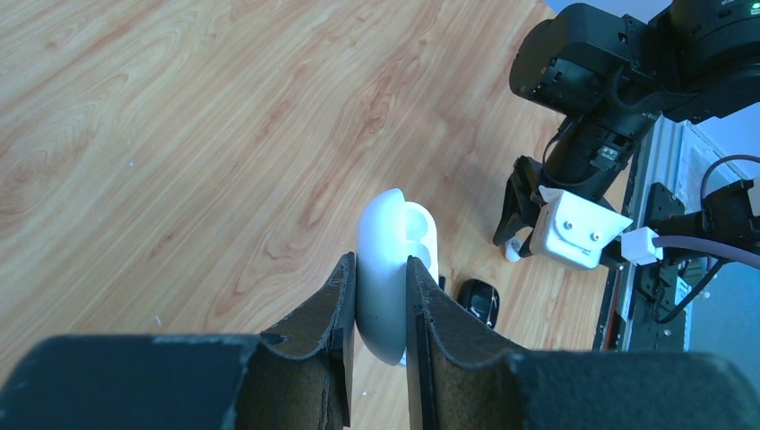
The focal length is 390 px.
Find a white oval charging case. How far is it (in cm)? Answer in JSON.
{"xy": [397, 235], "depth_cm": 13.7}
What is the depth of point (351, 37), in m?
0.437
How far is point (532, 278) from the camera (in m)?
0.451
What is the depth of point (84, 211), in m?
0.285
